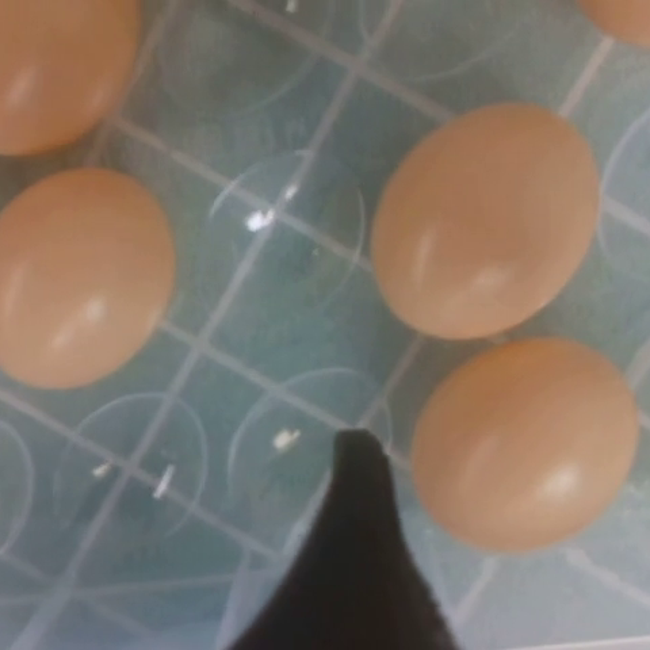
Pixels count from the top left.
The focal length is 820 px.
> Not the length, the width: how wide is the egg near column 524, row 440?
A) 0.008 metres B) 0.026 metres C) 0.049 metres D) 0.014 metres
C
